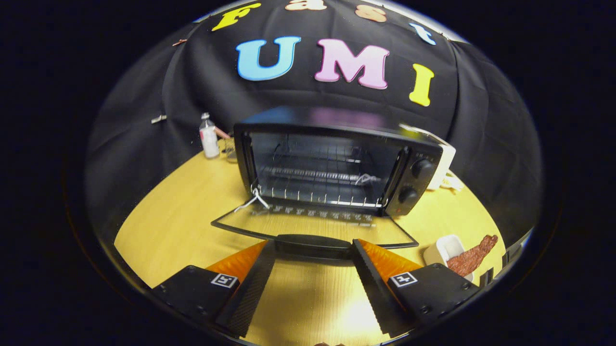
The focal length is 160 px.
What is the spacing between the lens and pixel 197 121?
62.5cm

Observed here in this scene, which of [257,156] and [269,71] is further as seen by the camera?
[269,71]

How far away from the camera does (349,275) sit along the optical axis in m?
0.179

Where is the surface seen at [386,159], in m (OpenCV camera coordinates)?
(0.137, -0.042, 0.267)

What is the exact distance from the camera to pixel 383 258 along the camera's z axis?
0.099 metres

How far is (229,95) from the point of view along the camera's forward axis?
0.589 metres

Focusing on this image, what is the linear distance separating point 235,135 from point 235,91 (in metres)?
0.618

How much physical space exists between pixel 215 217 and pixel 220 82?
2.435 ft

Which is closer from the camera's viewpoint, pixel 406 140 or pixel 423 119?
pixel 406 140

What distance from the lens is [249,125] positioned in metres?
0.200

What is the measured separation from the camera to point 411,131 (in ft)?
0.776

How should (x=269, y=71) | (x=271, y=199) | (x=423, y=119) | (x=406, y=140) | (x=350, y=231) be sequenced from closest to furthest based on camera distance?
(x=406, y=140) < (x=350, y=231) < (x=271, y=199) < (x=269, y=71) < (x=423, y=119)

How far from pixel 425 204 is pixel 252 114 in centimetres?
80.4

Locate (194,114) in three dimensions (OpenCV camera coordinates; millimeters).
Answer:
(-631, -397, 592)

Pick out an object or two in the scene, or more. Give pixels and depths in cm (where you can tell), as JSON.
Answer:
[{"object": "small white tray", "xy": [445, 247]}, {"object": "wooden table", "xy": [183, 226], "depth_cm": 23.3}, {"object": "glass door", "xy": [308, 226]}, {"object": "food", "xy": [471, 257]}, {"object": "small white bottle", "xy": [209, 137], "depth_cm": 44.0}, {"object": "black cloth wall", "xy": [144, 120]}]

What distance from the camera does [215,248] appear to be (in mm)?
204

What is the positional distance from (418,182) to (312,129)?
20.0 centimetres

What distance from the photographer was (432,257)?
0.560ft
